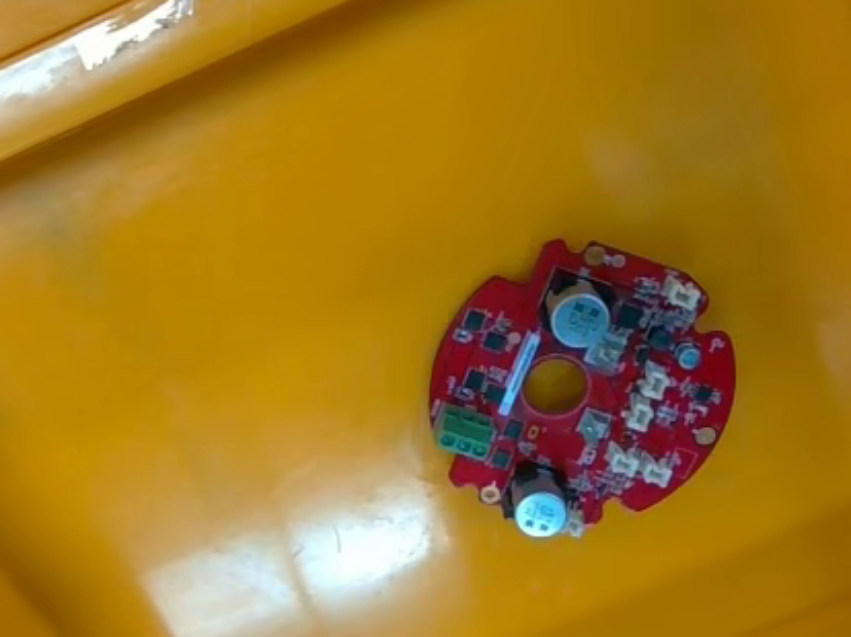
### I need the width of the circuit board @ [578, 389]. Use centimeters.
9.0 cm.

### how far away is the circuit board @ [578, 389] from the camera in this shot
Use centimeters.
24.7 cm.

